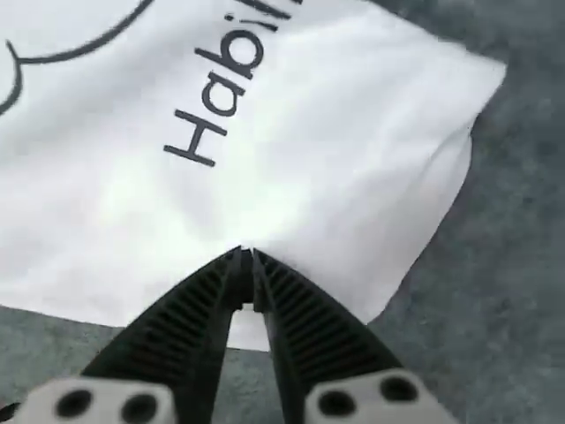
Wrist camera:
The scene depth at the surface at (327, 47) is 12.1cm.
From the lens, the surface at (276, 125) is about 12.9cm away.
The camera is separated from the white shirt seen at (292, 160) by 13.0cm.
